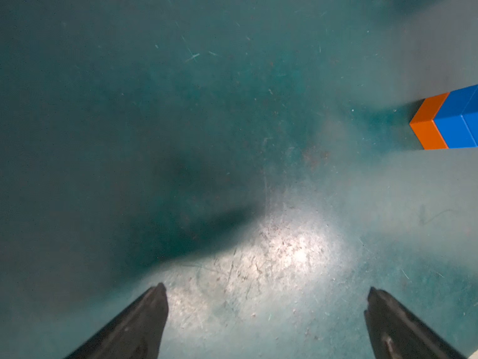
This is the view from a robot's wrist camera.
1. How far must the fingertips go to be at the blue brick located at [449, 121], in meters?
0.172m
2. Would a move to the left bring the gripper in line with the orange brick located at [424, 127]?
no
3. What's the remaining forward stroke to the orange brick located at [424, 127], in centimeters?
11.1cm
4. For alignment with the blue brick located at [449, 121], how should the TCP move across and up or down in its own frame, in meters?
right: 0.133m and up: 0.057m
